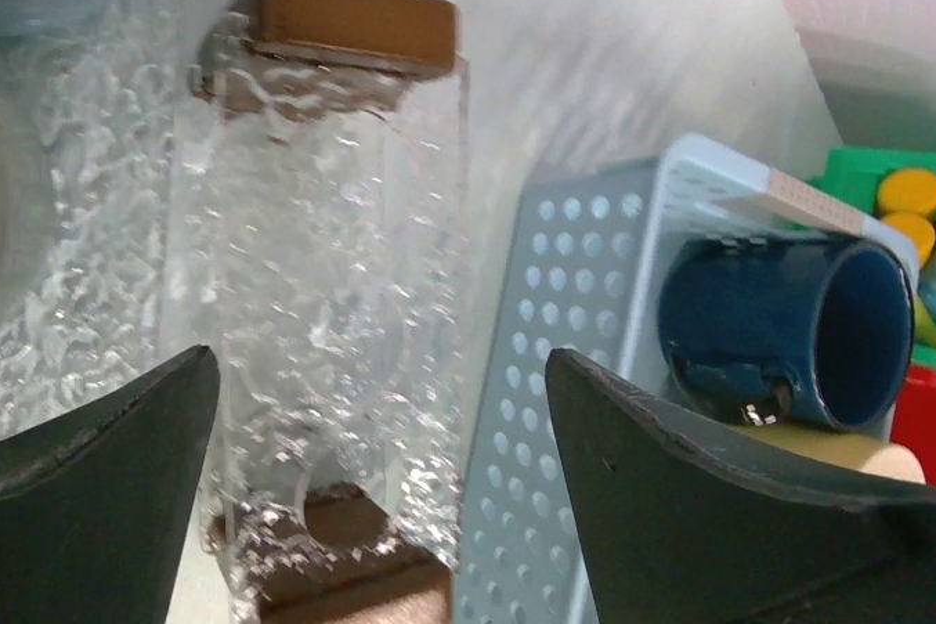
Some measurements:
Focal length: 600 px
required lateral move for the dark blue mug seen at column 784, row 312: Right
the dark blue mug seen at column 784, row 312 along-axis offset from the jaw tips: 8 centimeters
